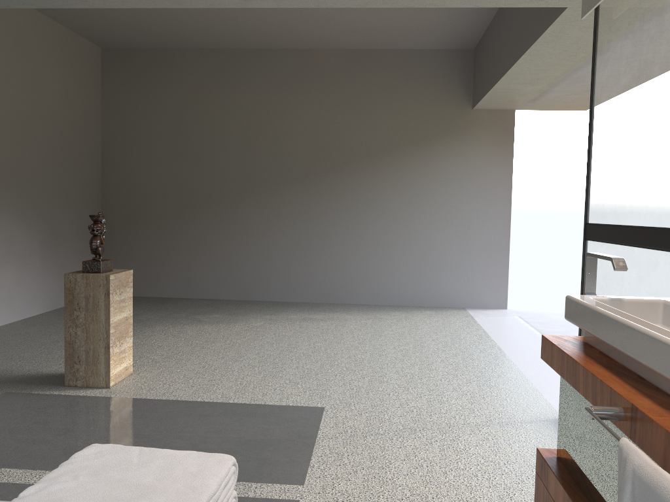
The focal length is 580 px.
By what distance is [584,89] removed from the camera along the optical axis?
216 inches

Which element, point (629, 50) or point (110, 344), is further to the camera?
point (629, 50)

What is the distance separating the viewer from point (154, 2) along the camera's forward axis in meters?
3.40

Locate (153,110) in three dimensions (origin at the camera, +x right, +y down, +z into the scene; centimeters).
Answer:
(-218, -162, 698)

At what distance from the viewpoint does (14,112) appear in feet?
17.6

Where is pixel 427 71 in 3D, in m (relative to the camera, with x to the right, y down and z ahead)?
(1.07, -2.01, 6.72)

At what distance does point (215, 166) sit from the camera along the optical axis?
6967 mm

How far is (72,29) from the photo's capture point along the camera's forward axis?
6.28 meters

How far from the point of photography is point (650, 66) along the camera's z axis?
299 inches

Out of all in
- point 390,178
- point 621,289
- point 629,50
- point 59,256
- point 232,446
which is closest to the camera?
point 232,446

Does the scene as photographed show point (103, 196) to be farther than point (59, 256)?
Yes

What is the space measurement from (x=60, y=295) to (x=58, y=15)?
2885 millimetres

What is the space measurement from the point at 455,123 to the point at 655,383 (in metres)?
5.63

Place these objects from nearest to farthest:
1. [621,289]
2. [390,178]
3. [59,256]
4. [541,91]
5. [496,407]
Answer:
[496,407]
[621,289]
[541,91]
[59,256]
[390,178]

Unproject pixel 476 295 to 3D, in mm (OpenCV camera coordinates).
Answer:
(1660, 596, 6831)

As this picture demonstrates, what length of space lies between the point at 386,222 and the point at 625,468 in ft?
19.0

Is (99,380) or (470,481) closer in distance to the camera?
(470,481)

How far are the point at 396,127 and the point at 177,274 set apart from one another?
3172 mm

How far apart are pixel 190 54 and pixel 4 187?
2714 millimetres

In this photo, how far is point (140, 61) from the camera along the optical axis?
6957 millimetres

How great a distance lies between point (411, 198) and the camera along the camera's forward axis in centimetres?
682

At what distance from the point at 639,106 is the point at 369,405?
3151mm

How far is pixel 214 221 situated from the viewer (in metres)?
7.01
